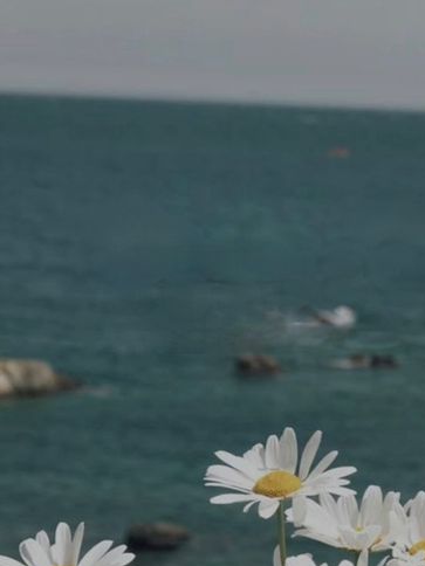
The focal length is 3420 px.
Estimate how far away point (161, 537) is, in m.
13.352
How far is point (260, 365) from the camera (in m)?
23.078
